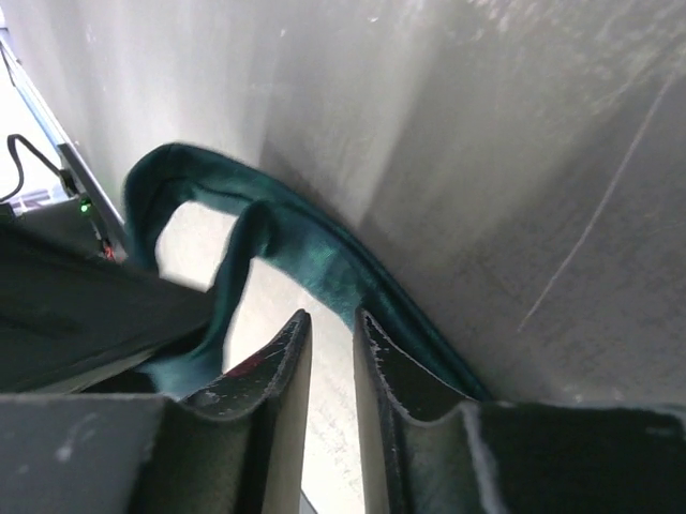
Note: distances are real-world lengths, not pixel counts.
**Question:** Based on this photo, what's the distance between the spot at (528,235) and the spot at (197,89)?
**Answer:** In the real scene, the spot at (528,235) and the spot at (197,89) are separated by 157 millimeters, point to point.

**Question:** Depth estimate for the spot at (65,187), please.
**Answer:** The z-distance from the camera to the spot at (65,187) is 478 millimeters.

**Question:** is the spot at (382,24) nearer to camera compared to the spot at (197,89)
**Answer:** Yes

**Question:** Say which is more distant from the camera: the spot at (528,235) or the spot at (363,319).
**Answer:** Ranking the spot at (528,235) and the spot at (363,319) by depth, the farther comes out as the spot at (363,319).

**Question:** Which is further into the scene, the spot at (621,343) or the spot at (479,364)?
**Answer:** Comparing the spot at (479,364) and the spot at (621,343), the more distant object is the spot at (479,364).

